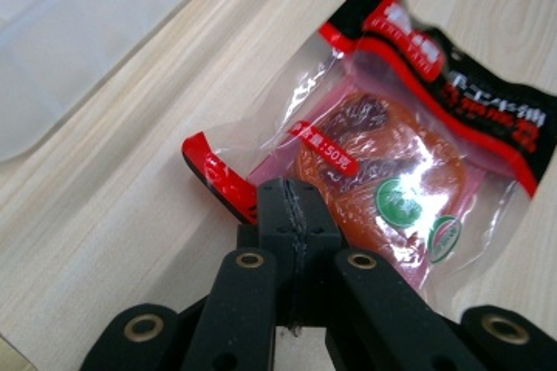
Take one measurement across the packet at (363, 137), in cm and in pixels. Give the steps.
Actual span ≈ 12.1 cm
Opposite edges: (272, 82), (515, 228)
Span in pixels = sqrt((515 - 272)^2 + (228 - 82)^2) = 283 px
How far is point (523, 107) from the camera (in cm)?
13.6
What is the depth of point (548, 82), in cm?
17.7
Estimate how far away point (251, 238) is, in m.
0.087
